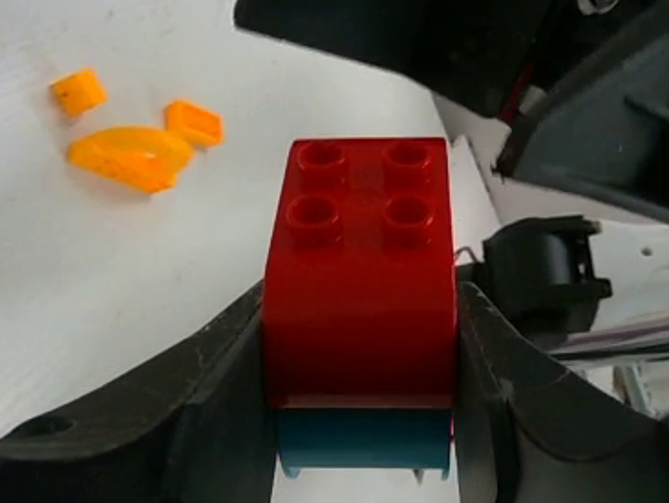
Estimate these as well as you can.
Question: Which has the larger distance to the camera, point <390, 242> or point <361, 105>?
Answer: point <361, 105>

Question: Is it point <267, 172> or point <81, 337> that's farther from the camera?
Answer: point <267, 172>

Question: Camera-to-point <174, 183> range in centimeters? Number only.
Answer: 34.0

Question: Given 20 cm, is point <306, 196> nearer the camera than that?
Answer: Yes.

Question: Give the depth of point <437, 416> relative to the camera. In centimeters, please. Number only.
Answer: 12.7

